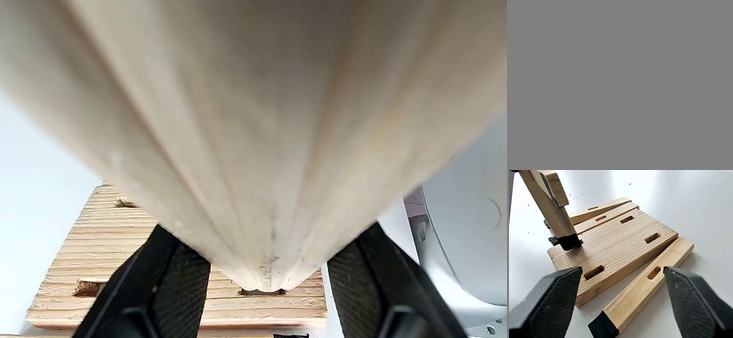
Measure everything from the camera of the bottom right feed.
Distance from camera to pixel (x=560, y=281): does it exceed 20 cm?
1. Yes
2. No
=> 2
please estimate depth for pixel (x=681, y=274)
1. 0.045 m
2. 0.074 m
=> 2
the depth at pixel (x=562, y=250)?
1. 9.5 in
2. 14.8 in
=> 1
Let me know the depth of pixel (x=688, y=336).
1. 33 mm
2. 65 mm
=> 2
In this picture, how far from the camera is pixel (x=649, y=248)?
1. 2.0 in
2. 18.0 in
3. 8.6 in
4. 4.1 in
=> 3
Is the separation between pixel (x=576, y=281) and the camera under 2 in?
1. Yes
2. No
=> 2
